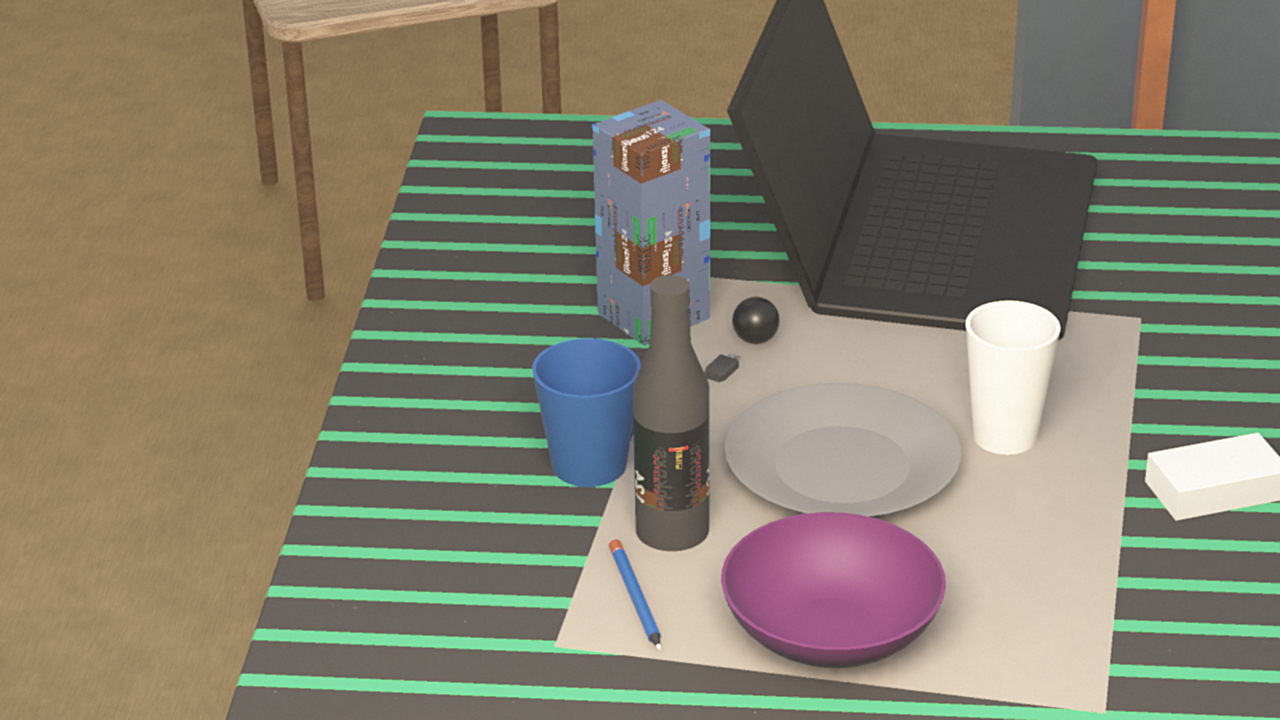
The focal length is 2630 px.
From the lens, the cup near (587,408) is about 2.12m away.
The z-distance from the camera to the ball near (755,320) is 2.33m.
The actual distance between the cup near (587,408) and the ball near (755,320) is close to 0.27m.
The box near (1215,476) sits 2.13m from the camera.
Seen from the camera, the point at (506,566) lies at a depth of 2.09m.
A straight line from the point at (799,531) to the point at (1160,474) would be 0.31m long.
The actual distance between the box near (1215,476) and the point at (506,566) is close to 0.58m.
